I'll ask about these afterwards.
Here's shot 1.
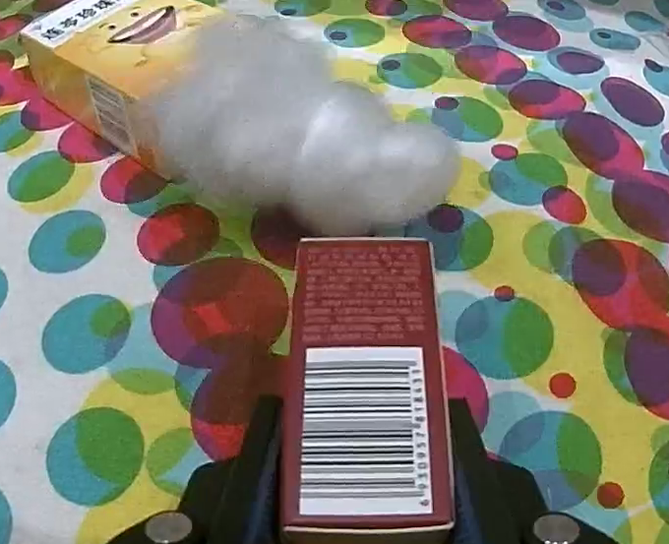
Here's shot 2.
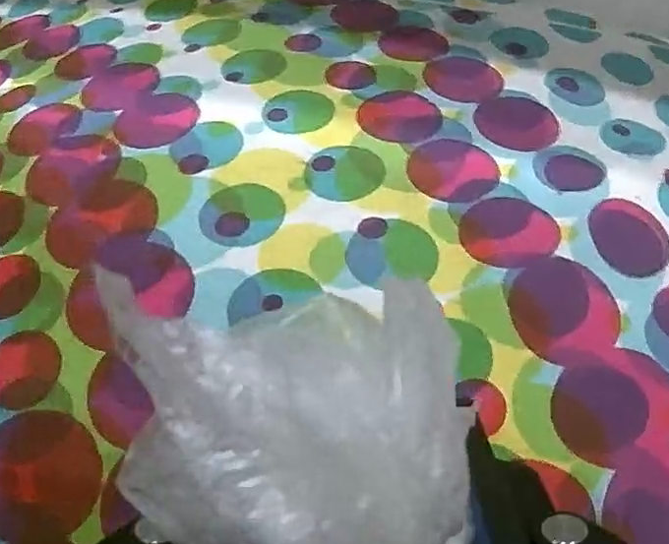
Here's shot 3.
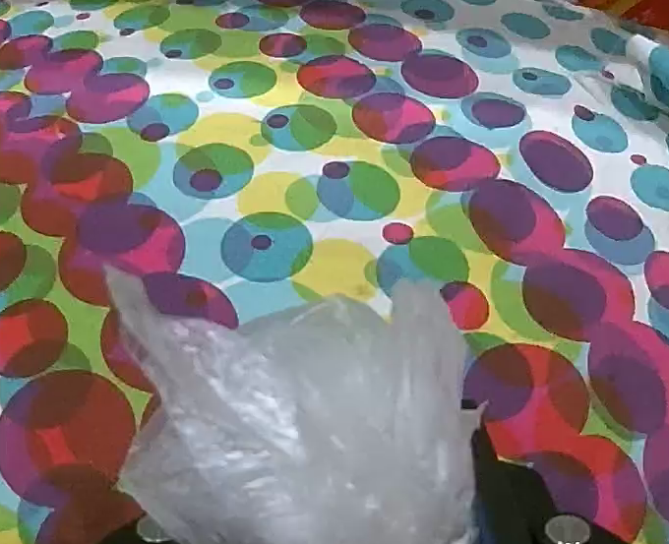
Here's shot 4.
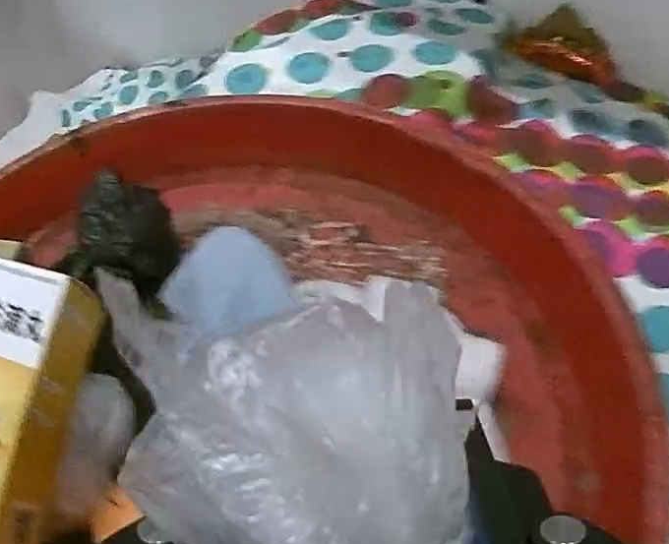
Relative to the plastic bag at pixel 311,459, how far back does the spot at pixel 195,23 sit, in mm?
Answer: ~486 millimetres.
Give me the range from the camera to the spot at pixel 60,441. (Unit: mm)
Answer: ~161 millimetres.
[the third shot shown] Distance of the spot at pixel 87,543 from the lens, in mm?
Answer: ~110 millimetres.
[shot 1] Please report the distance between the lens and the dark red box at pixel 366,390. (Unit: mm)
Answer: ~106 millimetres.
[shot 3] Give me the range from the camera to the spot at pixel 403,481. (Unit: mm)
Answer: ~79 millimetres.
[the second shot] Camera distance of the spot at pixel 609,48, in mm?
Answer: ~229 millimetres.
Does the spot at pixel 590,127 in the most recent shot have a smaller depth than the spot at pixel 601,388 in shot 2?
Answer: No.
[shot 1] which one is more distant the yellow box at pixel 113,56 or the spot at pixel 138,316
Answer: The yellow box at pixel 113,56.
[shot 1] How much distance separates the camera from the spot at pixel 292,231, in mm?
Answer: ~168 millimetres.
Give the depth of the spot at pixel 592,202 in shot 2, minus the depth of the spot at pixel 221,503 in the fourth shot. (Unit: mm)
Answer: 98 millimetres.
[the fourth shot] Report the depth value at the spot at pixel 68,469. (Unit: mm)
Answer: ~167 millimetres.
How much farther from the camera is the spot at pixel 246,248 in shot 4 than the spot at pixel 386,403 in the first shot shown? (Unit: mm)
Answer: 96 millimetres.
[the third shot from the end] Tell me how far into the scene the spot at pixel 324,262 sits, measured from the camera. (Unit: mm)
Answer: ~161 millimetres.
